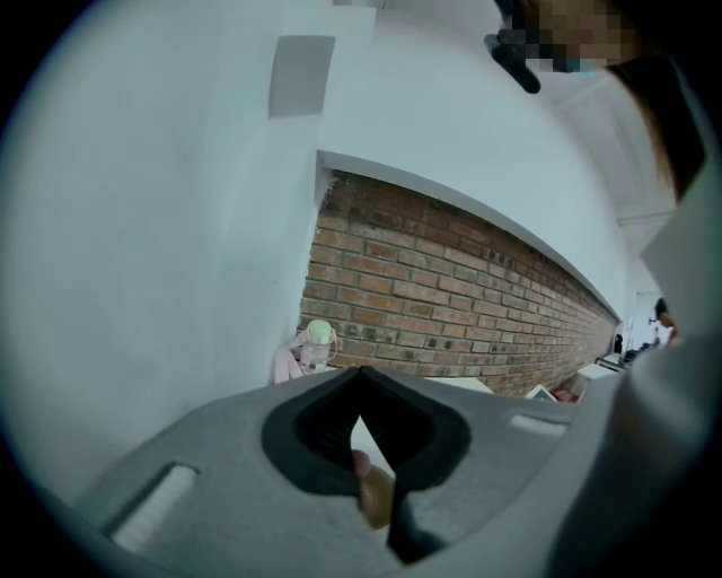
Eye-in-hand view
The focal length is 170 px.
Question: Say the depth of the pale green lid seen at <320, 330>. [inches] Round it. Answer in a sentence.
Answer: The pale green lid seen at <320, 330> sits 18 inches from the camera.

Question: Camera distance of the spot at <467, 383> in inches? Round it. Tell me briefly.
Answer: The depth of the spot at <467, 383> is 24 inches.

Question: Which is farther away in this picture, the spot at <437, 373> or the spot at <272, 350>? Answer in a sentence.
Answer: Looking at the spot at <437, 373> and the spot at <272, 350>, the one further back is the spot at <437, 373>.

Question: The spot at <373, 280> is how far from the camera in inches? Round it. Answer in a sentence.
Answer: The camera sees the spot at <373, 280> at a depth of 23 inches.

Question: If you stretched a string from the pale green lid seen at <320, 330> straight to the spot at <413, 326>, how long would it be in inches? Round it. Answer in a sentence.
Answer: Measured in 3D, the distance from the pale green lid seen at <320, 330> to the spot at <413, 326> is 13 inches.

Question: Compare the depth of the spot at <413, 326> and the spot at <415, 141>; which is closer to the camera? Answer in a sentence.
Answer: Comparing the spot at <413, 326> and the spot at <415, 141>, the smaller distance from the camera belongs to the spot at <415, 141>.

